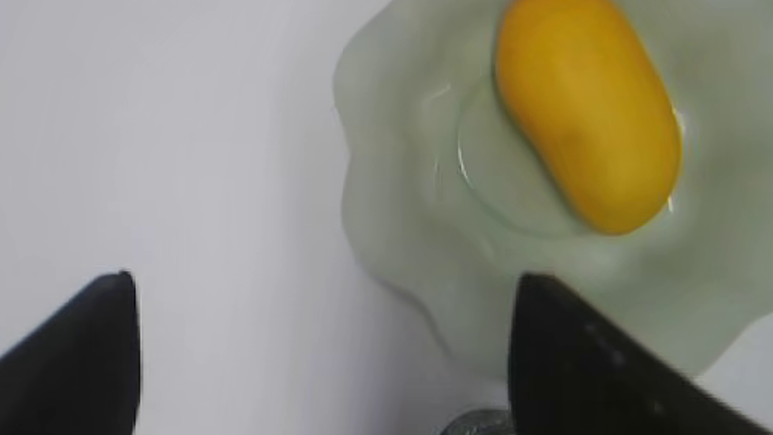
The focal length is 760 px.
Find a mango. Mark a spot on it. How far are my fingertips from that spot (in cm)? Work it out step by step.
Where the fingertips would meet: pixel (320, 325), depth ≈ 12.0 cm
Mango: pixel (580, 88), depth ≈ 33.8 cm
Ahead = object depth − fingertip depth = 33.8 − 12.0 = 21.8 cm
Right of the fingertips ≈ 11.8 cm
Down from the fingertips ≈ -4.7 cm
Distance = √(ahead² + right² + down²) = √(21.8² + 11.8² + (-4.7)²) = 25.2 cm
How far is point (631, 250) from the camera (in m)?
0.36
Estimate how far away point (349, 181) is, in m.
0.33
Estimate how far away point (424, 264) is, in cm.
33.3
